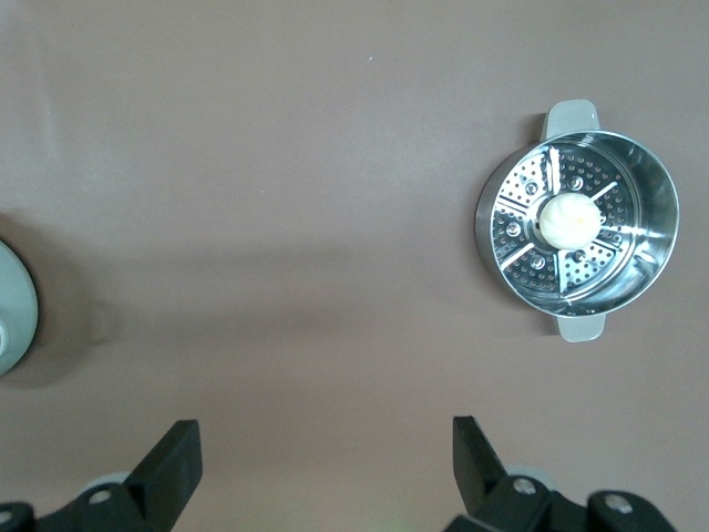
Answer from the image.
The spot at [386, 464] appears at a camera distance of 69 cm.
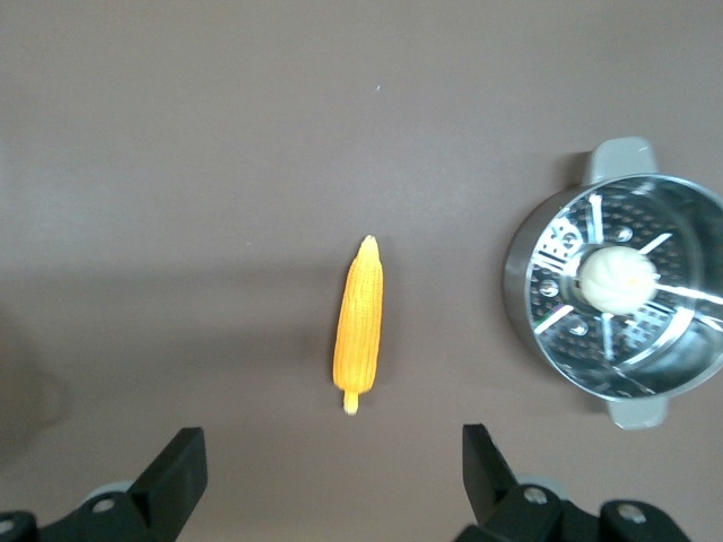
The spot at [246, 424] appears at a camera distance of 55 cm.
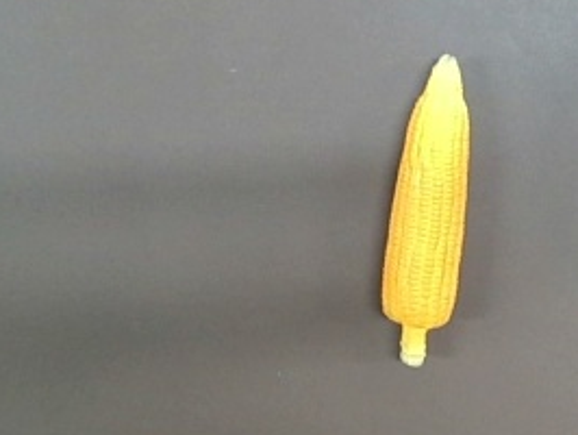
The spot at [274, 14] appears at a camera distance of 57 cm.
